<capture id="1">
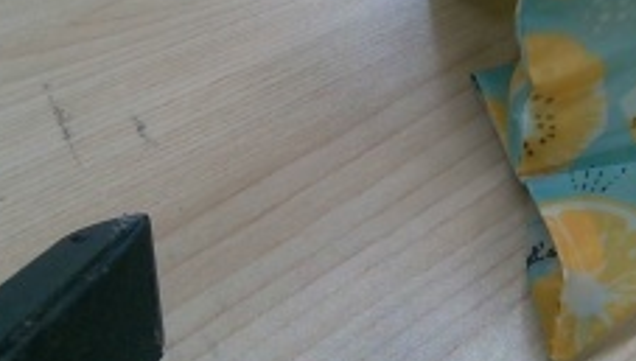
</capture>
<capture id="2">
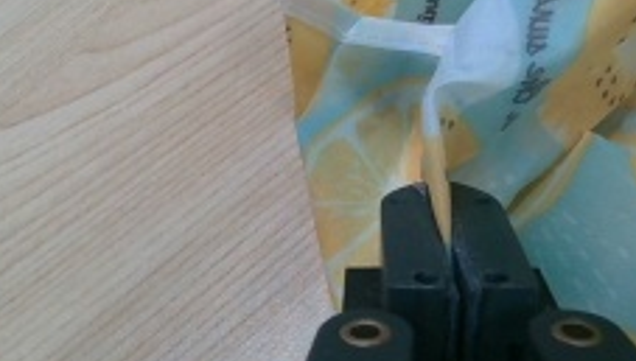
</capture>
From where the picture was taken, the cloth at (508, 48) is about 9.4 centimeters away.
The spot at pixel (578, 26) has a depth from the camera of 9.1 centimeters.
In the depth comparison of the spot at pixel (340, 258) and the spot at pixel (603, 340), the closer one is the spot at pixel (603, 340).
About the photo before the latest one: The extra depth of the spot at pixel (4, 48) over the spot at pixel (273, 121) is 3.5 centimeters.
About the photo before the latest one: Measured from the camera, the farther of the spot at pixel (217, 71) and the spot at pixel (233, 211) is the spot at pixel (217, 71).
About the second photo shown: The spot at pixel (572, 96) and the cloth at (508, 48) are 1.4 centimeters apart.
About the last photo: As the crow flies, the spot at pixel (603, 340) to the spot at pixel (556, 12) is 5.3 centimeters.
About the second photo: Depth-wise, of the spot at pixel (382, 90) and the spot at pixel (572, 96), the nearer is the spot at pixel (572, 96).
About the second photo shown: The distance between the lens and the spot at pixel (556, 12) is 9.3 centimeters.
